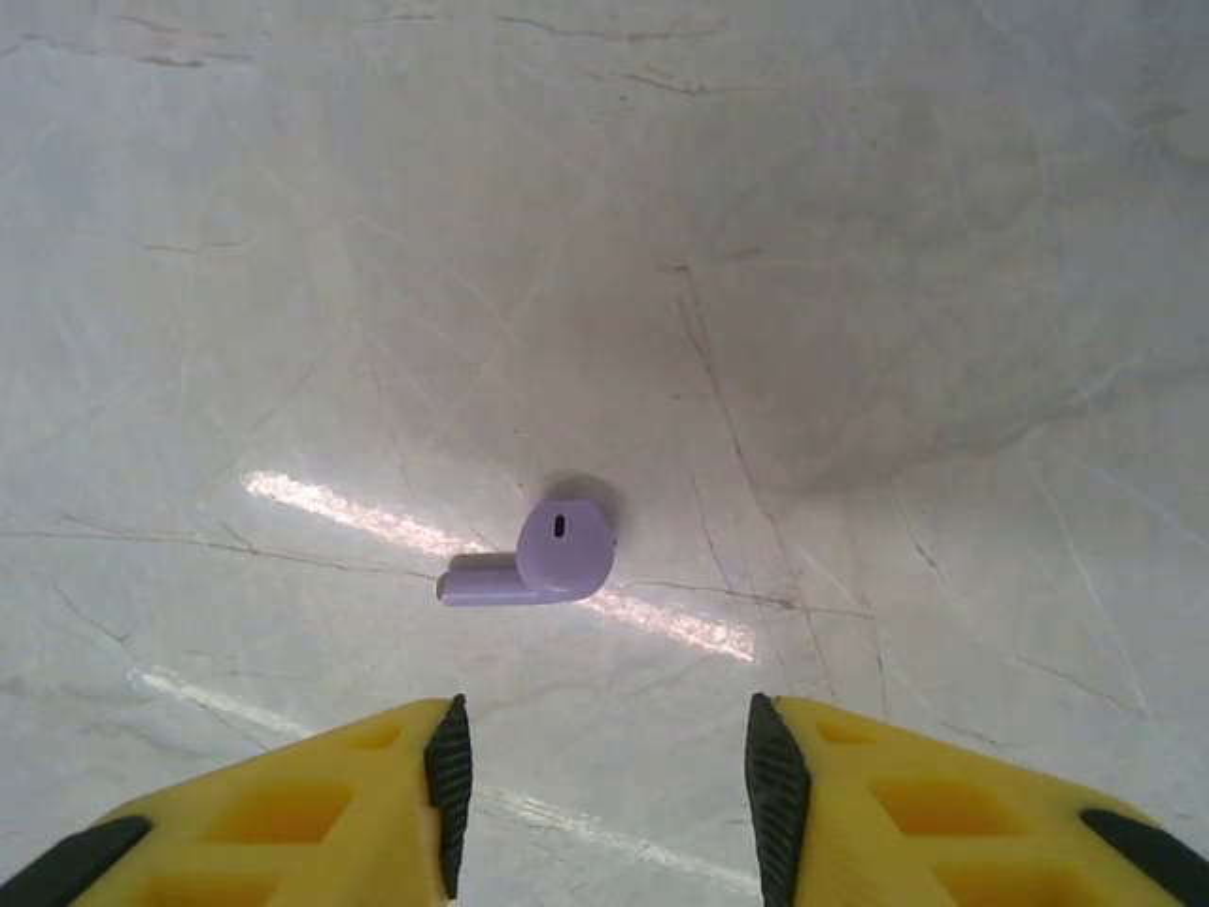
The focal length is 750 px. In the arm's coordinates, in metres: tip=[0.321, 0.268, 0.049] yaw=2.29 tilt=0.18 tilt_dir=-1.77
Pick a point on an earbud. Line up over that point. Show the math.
Earbud: at (563, 547)
Where the gripper would land: (630, 593)
Gap right in the image ≈ -0.009 m
Gap up in the image ≈ 0.014 m
Image right, in the arm's axes = (cos(yaw), sin(yaw)) = (cos(2.29), sin(2.29)) = (-0.659, 0.752)
Image up, in the arm's axes = (-sin(yaw), cos(yaw)) = (-0.752, -0.659)
Move = gap right * image right + gap up * image up = -0.009 * (-0.659, 0.752) + 0.014 * (-0.752, -0.659) = (-0.005, -0.016) m
Goal = tip + move = (0.321, 0.268) + (-0.005, -0.016) = (0.316, 0.252) m
Distance to move = sqrt((-0.005)^2 + (-0.016)^2) = 0.017 m
Already lined up (within 0.02 m)? 0.017 < 0.02, so yes
